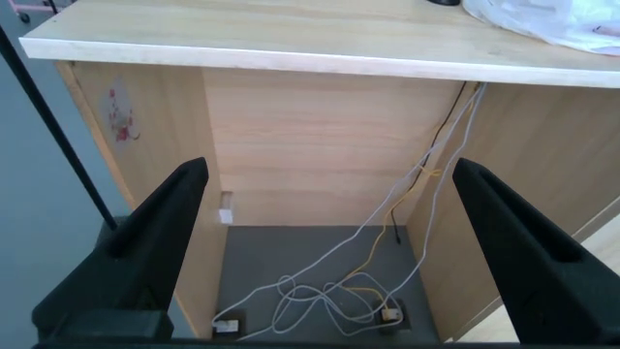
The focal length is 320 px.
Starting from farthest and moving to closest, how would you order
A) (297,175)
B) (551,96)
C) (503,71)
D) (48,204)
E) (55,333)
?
1. (48,204)
2. (297,175)
3. (551,96)
4. (503,71)
5. (55,333)

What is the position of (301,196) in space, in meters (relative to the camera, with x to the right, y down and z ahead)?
(-0.025, 0.041, 1.152)

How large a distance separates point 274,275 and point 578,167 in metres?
0.895

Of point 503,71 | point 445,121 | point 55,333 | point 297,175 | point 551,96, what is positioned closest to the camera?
point 55,333

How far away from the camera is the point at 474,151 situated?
869mm

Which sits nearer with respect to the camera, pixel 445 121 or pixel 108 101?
pixel 108 101

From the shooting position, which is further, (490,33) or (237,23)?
(490,33)

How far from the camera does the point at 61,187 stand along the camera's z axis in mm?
1320

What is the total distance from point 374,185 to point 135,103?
836 mm

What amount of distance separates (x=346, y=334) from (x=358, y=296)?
0.437ft

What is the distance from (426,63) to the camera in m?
0.306

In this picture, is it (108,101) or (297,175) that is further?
(297,175)

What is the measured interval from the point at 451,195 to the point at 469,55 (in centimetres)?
72.9

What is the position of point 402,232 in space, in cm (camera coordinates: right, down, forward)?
(37.3, 18.8, 127.5)

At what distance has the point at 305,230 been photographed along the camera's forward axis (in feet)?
4.081

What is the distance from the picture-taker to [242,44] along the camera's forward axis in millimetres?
295

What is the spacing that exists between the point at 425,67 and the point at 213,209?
0.812m

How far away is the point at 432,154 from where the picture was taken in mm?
1019

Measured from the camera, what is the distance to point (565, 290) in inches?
2.97

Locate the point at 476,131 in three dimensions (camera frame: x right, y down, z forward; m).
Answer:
(0.451, -0.145, 0.857)

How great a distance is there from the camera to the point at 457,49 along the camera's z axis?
0.330 m

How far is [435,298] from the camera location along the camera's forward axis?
3.564 ft

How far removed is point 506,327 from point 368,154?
62.1cm
